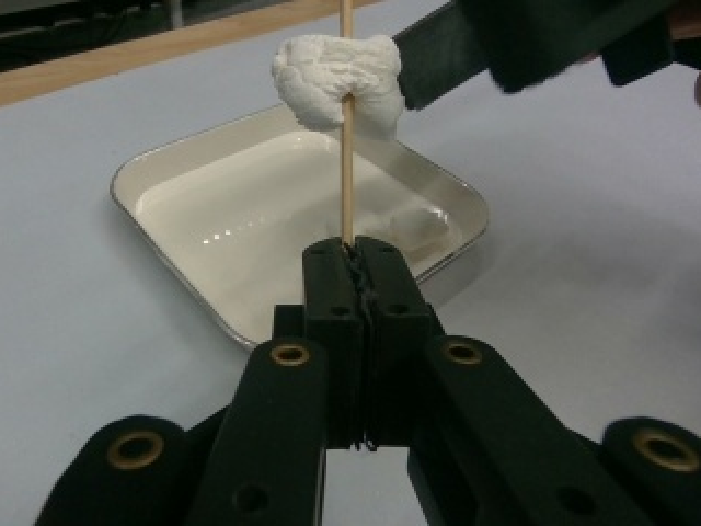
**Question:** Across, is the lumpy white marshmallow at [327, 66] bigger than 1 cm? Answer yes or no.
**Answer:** Yes

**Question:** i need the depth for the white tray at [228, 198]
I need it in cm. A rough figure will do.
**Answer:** About 26 cm

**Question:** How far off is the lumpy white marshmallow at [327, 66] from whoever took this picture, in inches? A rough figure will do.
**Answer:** About 5 in

